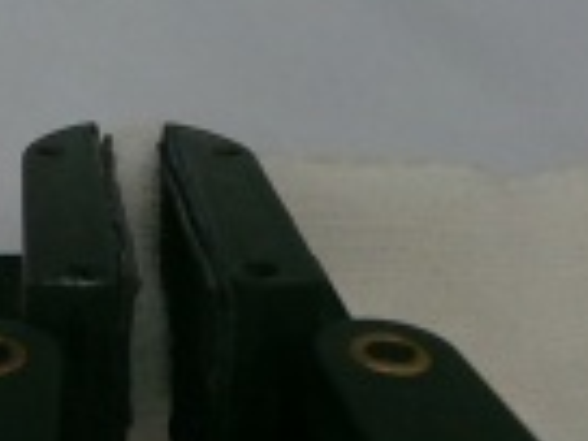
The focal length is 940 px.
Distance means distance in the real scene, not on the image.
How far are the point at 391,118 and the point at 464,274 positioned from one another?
1.61 inches

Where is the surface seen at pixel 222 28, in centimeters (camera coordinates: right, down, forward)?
(-1.3, -3.5, 17.3)

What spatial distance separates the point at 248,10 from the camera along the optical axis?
17.6 centimetres

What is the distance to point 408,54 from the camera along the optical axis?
0.177 metres

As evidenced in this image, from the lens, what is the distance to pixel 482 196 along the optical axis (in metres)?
0.149

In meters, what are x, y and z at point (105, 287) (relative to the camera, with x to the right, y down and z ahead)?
(-0.015, 0.005, 0.074)

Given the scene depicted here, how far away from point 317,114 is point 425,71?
2.2 cm

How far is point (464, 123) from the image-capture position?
0.173 m

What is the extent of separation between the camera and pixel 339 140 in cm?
16.7

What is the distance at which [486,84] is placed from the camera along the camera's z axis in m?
0.177

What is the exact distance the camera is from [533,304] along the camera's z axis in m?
0.137

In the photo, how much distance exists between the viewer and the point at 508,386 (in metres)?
0.133

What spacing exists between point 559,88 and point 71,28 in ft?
0.284

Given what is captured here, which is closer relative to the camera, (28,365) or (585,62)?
(28,365)

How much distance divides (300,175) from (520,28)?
0.062m

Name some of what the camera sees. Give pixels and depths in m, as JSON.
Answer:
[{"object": "white cloth", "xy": [559, 274], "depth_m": 0.139}]
